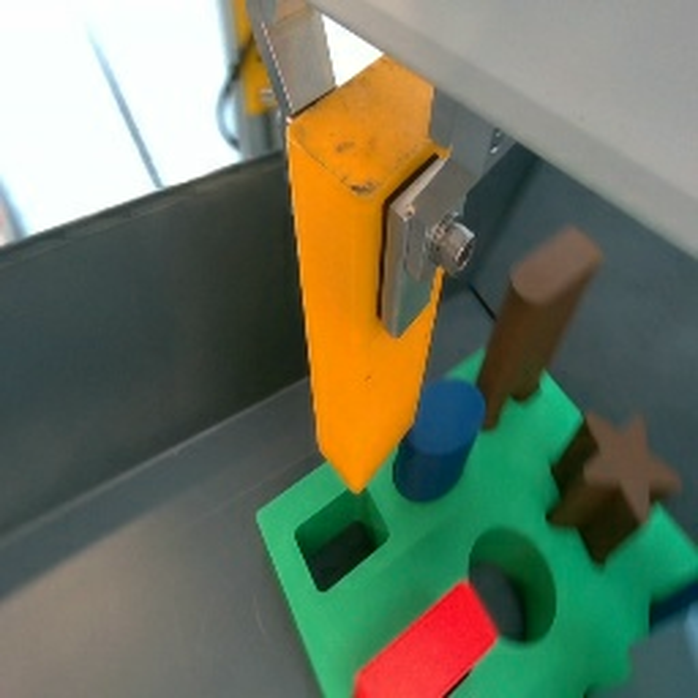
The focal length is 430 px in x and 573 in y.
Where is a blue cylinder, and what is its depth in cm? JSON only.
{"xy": [432, 456], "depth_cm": 24.0}
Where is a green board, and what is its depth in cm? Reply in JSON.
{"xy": [582, 617], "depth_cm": 24.5}
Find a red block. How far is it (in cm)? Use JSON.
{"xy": [445, 644], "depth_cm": 19.0}
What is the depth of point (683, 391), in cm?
31.4
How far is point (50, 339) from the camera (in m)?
0.271
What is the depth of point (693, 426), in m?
0.308
